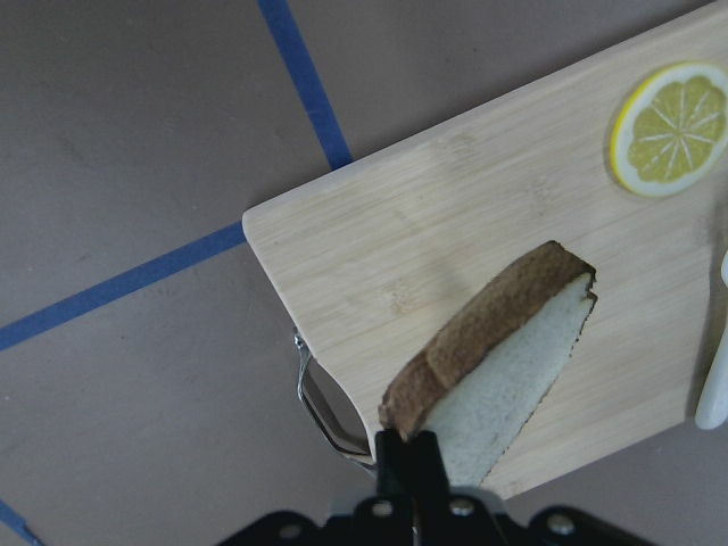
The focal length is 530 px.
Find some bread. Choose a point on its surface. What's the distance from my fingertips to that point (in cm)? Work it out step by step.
Where the fingertips would meet: at (405, 463), depth ≈ 16.0 cm
Bread: at (471, 389), depth ≈ 15.3 cm
Ahead = object depth − fingertip depth = 15.3 − 16.0 = -0.7 cm
Right of the fingertips ≈ 1.9 cm
Down from the fingertips ≈ -2.4 cm
Straight-line distance = √(ahead² + right² + down²) = √((-0.7)² + 1.9² + (-2.4)²) = 3.1 cm
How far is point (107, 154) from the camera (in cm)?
20.6
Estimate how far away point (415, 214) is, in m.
0.225
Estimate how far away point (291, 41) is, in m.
0.200
